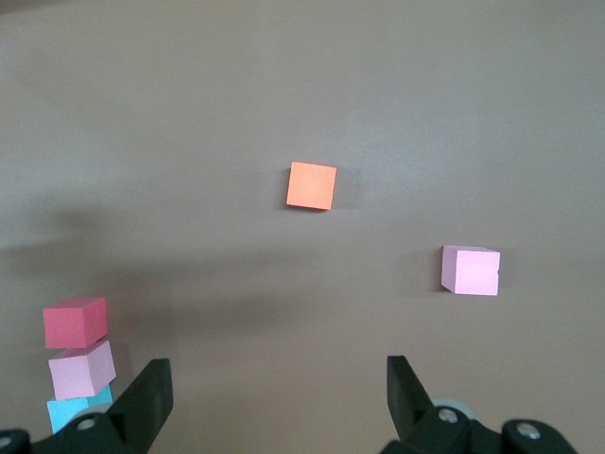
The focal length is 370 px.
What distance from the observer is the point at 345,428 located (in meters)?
0.588

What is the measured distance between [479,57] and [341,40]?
20.8 cm

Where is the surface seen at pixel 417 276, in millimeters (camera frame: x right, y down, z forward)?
(175, 75, 569)

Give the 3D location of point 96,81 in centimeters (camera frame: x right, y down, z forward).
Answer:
(-32.2, -22.8, 56.2)

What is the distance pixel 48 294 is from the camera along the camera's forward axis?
0.588 m

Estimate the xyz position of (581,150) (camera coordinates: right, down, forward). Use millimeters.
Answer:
(419, -117, 547)

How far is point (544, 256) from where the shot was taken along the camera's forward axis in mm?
561

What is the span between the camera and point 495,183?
0.555m

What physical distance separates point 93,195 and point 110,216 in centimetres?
4.2

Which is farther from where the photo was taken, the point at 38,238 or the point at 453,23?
the point at 38,238

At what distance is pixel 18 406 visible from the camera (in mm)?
604

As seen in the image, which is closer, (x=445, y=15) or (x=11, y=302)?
(x=445, y=15)

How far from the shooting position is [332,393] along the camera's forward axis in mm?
585

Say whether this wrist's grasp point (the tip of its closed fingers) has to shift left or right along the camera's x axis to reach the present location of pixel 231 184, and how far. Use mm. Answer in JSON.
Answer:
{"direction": "left", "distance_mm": 103}

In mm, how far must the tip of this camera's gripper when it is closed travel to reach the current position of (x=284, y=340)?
435

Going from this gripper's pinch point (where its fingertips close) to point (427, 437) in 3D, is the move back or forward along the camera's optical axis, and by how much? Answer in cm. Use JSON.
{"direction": "back", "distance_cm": 6.9}

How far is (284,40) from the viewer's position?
0.550 meters

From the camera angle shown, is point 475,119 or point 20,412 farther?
point 20,412

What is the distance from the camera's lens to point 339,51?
0.549 meters

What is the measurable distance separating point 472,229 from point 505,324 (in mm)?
161

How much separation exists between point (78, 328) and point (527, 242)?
0.678 meters

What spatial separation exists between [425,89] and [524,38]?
16.2cm

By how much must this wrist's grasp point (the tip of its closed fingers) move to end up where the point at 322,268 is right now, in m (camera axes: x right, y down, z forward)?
(0.039, 0.002, 0.408)

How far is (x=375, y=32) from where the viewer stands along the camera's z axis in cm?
54.5

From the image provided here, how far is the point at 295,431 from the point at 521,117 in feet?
1.987
